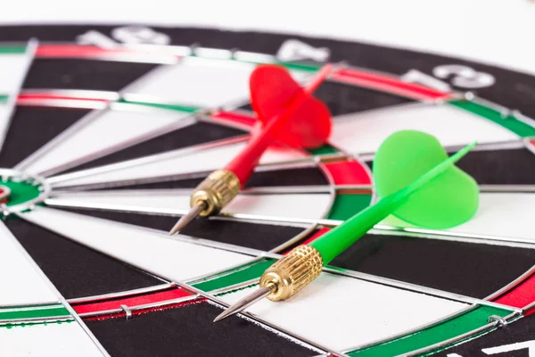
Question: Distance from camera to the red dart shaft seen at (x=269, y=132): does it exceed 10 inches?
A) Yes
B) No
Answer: A) Yes

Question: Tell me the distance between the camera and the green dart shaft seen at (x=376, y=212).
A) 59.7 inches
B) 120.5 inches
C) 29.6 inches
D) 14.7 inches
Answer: D) 14.7 inches

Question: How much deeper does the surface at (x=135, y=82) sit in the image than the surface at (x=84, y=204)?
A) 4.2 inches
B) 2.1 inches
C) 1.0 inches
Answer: A) 4.2 inches

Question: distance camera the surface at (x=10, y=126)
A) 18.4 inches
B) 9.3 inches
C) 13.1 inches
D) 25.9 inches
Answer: A) 18.4 inches

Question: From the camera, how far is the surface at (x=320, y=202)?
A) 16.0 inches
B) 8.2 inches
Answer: A) 16.0 inches

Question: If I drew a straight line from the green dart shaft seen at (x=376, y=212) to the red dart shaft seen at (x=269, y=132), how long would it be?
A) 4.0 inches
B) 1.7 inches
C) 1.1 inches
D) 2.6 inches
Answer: D) 2.6 inches

